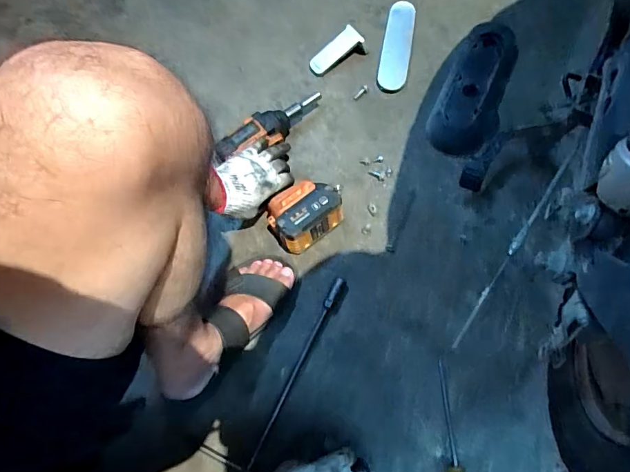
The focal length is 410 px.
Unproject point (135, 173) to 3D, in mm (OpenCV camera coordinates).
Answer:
(-98, -34, 233)

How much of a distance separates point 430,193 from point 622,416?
427 mm

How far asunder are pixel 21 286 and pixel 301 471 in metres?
0.35

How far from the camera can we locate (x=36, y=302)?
27.8cm

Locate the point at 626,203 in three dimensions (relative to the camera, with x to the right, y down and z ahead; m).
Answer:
(0.237, -0.025, 0.304)

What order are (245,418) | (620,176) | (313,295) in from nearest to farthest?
1. (620,176)
2. (245,418)
3. (313,295)

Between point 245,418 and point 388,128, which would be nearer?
point 245,418

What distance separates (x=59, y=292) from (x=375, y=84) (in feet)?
2.23

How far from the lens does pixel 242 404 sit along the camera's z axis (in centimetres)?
59.2

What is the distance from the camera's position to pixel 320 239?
2.245 feet

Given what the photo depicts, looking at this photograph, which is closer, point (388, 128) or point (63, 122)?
point (63, 122)

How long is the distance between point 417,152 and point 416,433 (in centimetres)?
46.0

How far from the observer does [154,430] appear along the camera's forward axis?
1.896ft

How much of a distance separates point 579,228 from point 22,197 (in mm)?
400

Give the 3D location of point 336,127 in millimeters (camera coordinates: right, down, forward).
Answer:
(41, -203, 776)

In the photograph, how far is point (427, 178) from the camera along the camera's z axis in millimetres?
710

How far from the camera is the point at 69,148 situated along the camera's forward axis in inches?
8.48

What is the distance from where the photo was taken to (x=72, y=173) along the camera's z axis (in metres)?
0.22

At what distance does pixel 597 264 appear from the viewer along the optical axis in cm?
34.3

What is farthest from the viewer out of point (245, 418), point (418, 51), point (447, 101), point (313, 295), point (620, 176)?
point (418, 51)

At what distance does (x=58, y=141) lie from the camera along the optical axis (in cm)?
21.4

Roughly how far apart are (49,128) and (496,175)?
0.65m

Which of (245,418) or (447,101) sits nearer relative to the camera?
(245,418)
